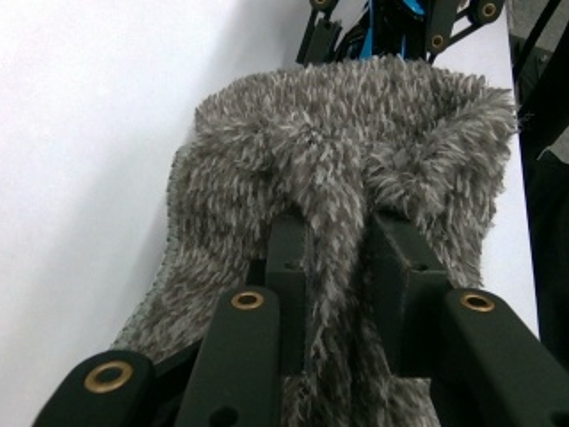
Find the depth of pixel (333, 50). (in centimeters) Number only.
18.5
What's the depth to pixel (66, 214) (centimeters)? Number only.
16.5
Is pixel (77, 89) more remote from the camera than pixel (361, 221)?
Yes.
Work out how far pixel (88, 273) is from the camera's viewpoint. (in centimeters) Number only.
15.6
